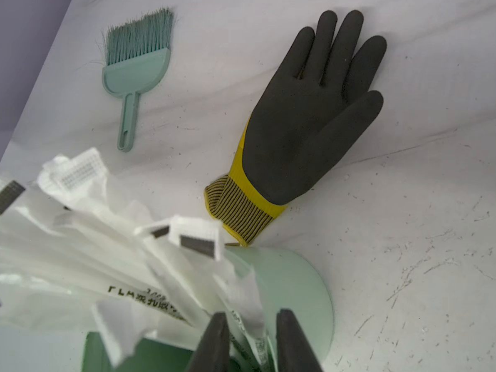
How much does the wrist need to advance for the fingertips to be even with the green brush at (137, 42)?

Around 379 mm.

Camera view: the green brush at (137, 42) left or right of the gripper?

Left.

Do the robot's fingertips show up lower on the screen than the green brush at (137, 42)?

Yes.

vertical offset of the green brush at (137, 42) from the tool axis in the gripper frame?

58 mm up.

